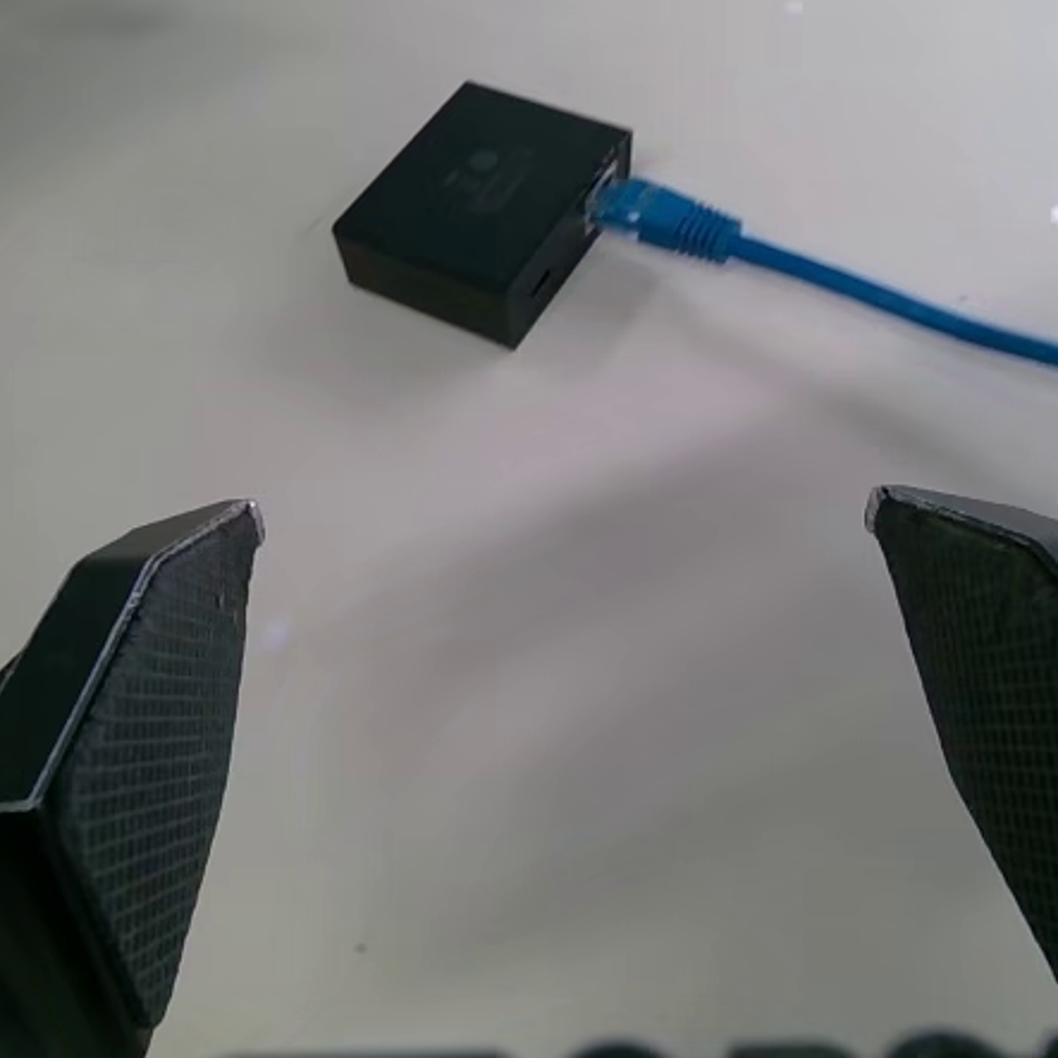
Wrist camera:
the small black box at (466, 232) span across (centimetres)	5
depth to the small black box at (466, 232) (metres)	0.20
